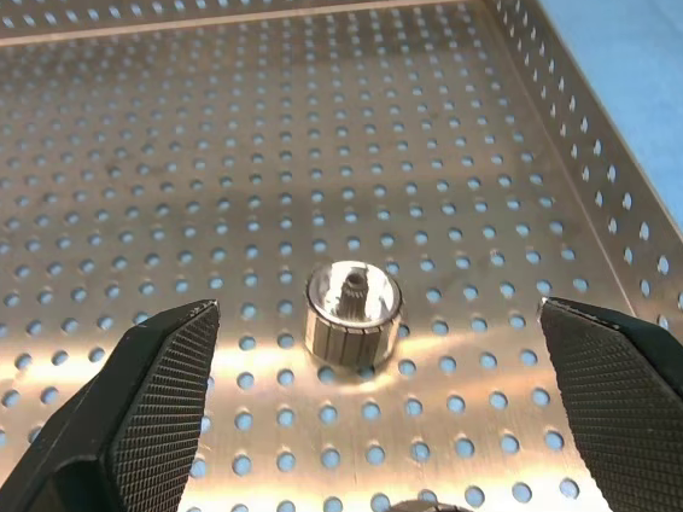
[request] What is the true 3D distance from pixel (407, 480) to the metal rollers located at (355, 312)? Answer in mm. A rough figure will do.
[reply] 61
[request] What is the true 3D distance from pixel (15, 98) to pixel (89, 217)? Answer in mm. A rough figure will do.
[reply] 133
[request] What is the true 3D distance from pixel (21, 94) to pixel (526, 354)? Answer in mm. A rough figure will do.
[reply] 337
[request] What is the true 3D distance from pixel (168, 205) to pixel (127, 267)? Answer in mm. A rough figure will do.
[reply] 40
